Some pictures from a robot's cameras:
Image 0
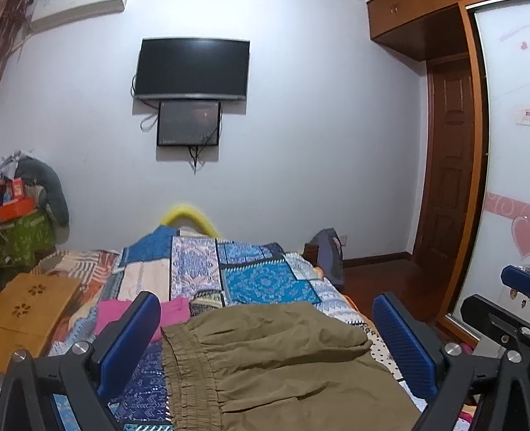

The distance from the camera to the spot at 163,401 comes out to 27.0 cm.
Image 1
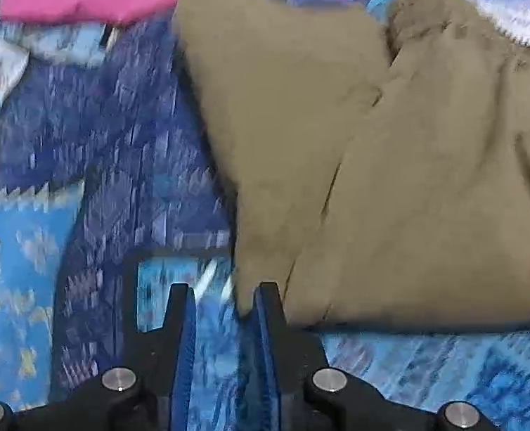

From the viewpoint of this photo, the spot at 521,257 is 13.1 cm away.
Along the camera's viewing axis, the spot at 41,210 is 22.2 cm out.
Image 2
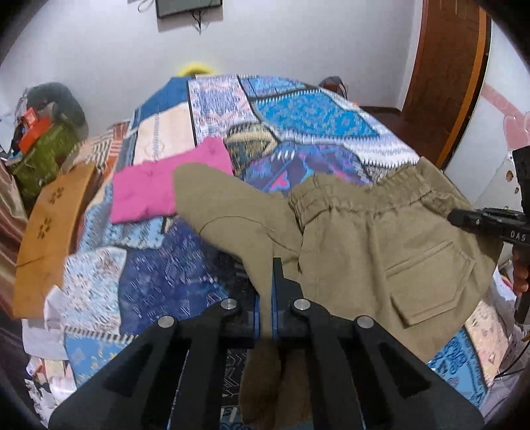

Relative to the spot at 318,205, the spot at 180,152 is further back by 25.9 cm.
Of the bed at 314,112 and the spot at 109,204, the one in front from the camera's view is the spot at 109,204.
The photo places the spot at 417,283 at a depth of 12.8 cm.
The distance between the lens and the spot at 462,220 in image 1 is 13.7 cm.
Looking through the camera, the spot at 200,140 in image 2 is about 45.2 cm away.
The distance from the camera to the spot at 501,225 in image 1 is 13.6 cm.
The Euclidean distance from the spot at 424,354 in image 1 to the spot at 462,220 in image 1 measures 4.7 cm.
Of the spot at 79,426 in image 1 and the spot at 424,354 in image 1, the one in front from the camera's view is the spot at 79,426 in image 1.
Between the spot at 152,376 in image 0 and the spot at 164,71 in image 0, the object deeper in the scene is the spot at 164,71 in image 0.
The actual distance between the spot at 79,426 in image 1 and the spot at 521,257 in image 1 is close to 14.0 cm.
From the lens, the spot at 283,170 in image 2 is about 26.9 cm away.
